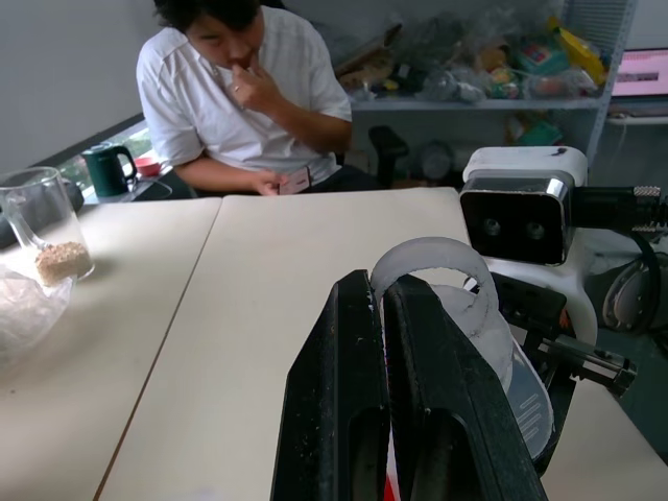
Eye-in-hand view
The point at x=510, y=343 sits 10.2 cm from the camera.
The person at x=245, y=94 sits 87.8 cm from the camera.
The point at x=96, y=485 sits 27.1 cm from the camera.
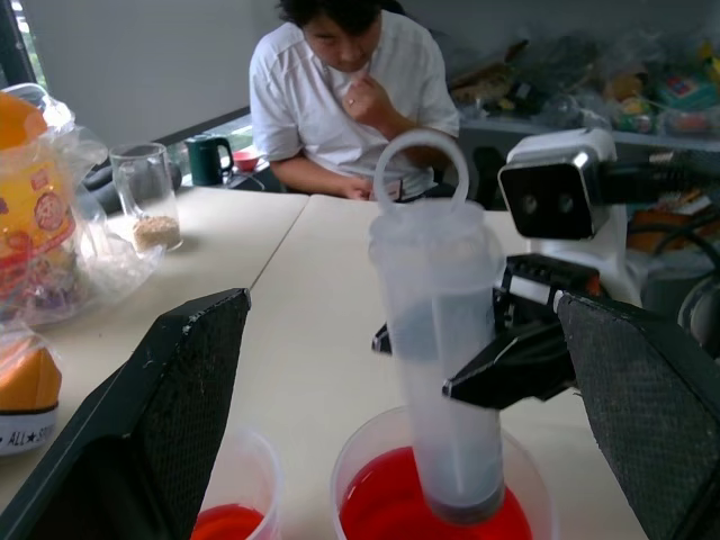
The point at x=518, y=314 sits 19.8 cm from the camera.
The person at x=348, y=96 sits 94.1 cm from the camera.
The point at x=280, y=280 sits 50.8 cm from the camera.
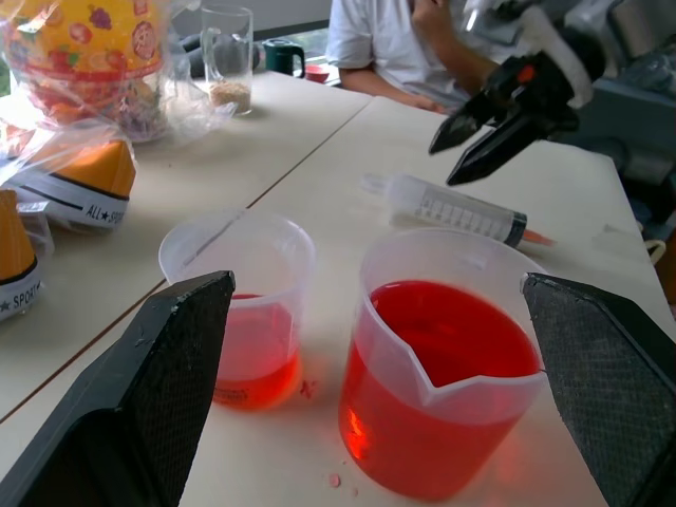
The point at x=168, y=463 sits 6.5 cm from the camera.
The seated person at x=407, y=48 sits 96.6 cm from the camera.
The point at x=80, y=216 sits 29.4 cm from the camera.
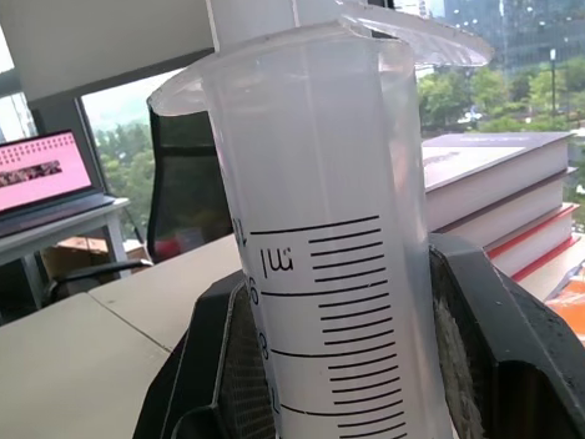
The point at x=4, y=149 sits 119.3 cm from the camera.
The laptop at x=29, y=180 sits 122.2 cm from the camera.
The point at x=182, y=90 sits 8.9 cm from the camera.
